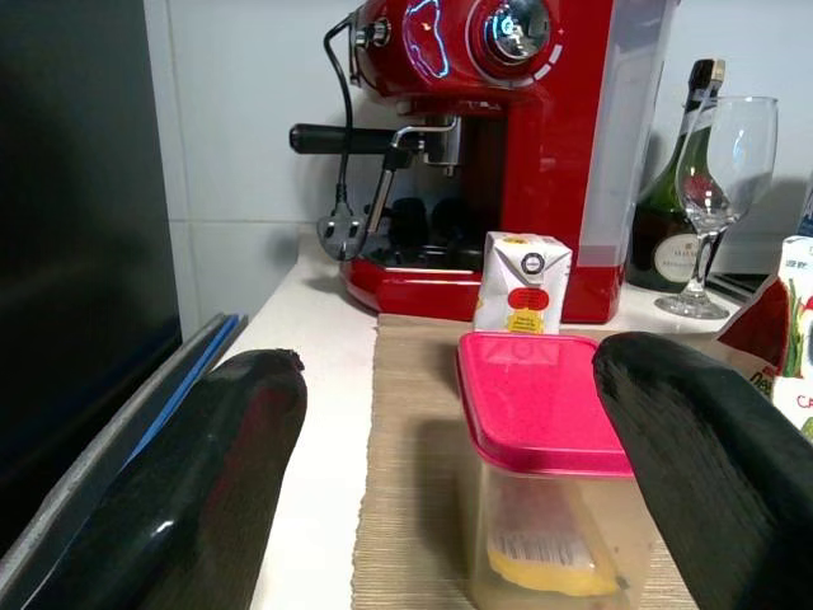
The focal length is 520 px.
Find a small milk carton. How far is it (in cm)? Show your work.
Pixel: (521, 284)
Edges: (482, 278), (565, 292)
Apparent span = sqrt((565 - 482)**2 + (292 - 278)**2) = 84 px
Real span ~ 4.5 cm
Depth = focal length * real span / apparent span = 520 * 4.5 / 84 = 27.9 cm
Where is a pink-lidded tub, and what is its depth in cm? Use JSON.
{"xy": [549, 472], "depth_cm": 14.6}
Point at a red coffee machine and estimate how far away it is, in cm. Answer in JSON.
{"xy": [508, 141], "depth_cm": 41.9}
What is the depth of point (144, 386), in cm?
43.7
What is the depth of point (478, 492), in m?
0.166
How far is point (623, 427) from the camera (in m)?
0.095
